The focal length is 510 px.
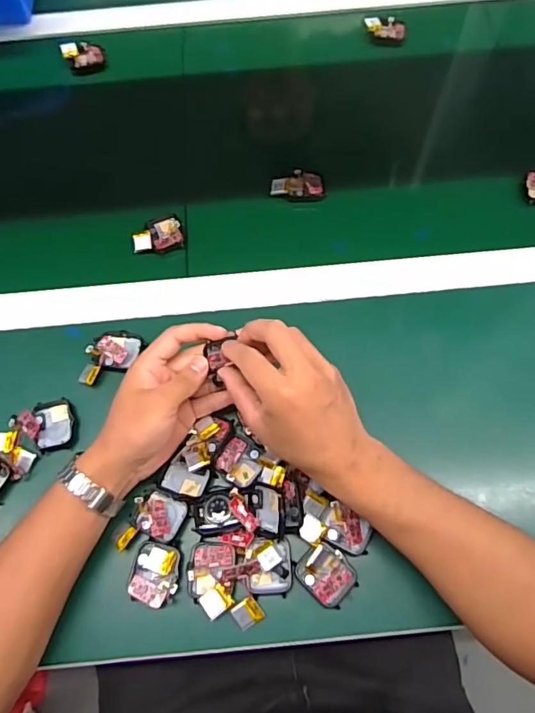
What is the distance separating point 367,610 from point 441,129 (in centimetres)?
78.9

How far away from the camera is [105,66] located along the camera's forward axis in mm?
647

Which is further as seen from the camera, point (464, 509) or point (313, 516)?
point (313, 516)

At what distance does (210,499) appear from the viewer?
427mm

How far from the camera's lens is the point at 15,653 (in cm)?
35.7

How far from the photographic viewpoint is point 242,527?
16.31 inches

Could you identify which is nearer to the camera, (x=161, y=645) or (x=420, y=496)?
(x=420, y=496)

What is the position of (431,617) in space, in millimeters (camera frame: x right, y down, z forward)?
(128, 205, 398)

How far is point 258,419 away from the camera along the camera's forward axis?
0.385m

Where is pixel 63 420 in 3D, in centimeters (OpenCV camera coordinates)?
(-18.8, 5.9, 46.8)

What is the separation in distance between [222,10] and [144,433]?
0.613m

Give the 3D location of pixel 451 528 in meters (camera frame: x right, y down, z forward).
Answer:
(0.131, 0.122, 0.360)

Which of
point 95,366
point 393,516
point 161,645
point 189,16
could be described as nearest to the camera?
point 393,516

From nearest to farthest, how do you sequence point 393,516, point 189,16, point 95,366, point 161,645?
1. point 393,516
2. point 161,645
3. point 95,366
4. point 189,16

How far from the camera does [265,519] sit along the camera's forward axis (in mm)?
422

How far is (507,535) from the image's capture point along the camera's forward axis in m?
0.359

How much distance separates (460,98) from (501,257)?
43.3 centimetres

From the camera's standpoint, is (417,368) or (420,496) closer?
(420,496)

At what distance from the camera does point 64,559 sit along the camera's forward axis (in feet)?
1.241

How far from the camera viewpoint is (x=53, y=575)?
374 mm

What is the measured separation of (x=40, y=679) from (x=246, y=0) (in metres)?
1.206

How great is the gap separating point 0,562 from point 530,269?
53.2 centimetres

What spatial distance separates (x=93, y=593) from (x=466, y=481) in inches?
12.78
